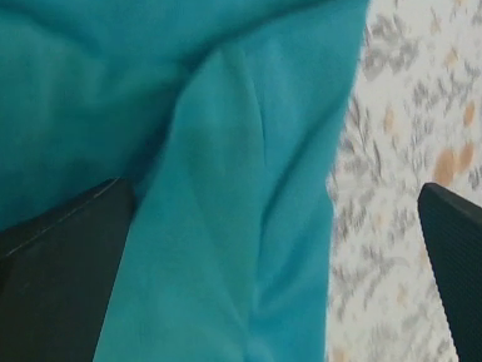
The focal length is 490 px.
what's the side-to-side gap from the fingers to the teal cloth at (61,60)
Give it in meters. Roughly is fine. left: 0.06 m
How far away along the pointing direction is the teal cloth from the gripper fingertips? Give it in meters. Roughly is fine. 0.03 m
